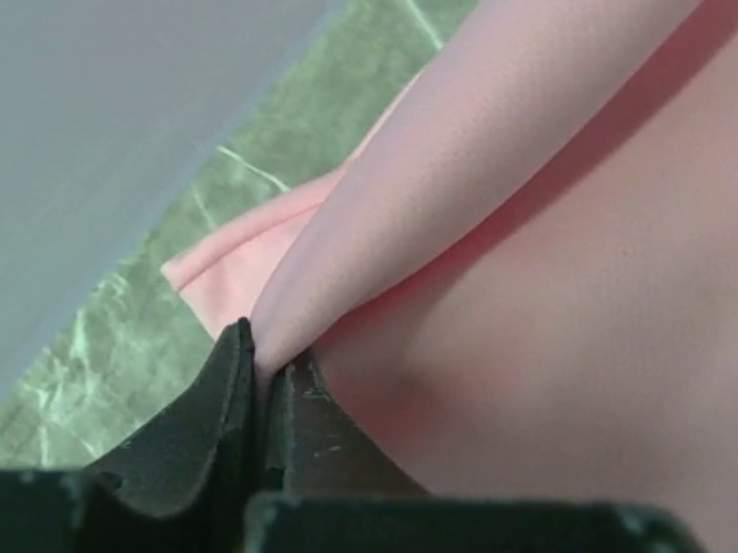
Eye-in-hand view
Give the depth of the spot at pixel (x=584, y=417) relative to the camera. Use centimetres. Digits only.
18.3
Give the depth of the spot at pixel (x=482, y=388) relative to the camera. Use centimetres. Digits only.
18.5
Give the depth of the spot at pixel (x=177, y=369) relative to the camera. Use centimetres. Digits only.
25.6
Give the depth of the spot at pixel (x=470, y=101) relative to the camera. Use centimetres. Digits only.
14.6
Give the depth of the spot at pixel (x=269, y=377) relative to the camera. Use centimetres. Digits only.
11.7
